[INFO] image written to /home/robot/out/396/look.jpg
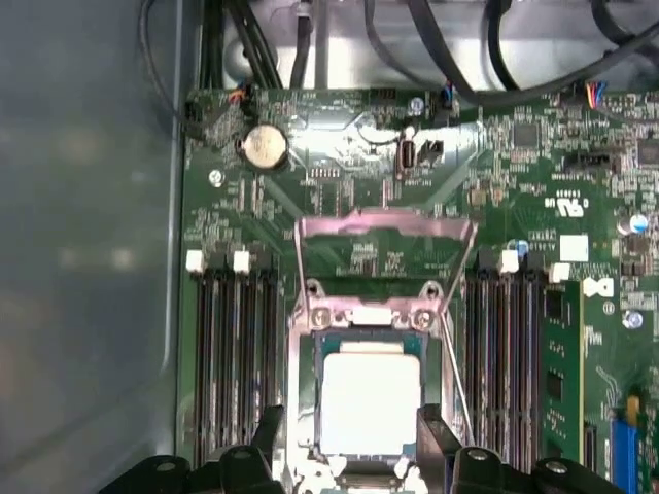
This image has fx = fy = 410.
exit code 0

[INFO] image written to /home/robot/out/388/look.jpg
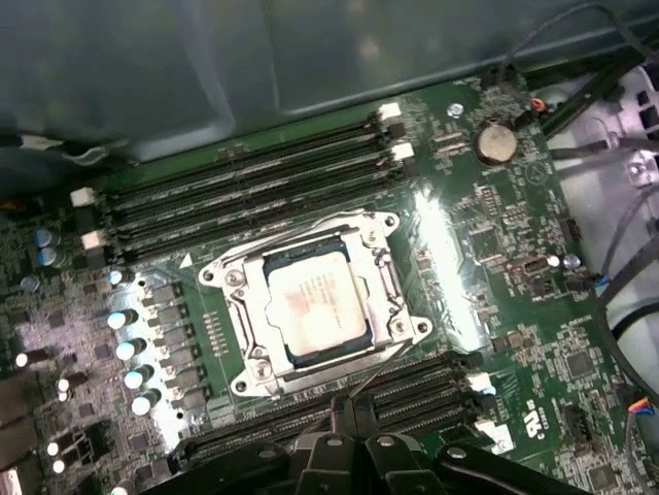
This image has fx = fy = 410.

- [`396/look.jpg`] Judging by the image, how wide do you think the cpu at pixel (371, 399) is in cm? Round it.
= 4
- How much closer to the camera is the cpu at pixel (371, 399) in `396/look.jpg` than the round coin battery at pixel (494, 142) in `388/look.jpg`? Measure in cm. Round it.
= 3
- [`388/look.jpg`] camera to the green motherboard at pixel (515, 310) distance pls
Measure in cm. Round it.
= 21
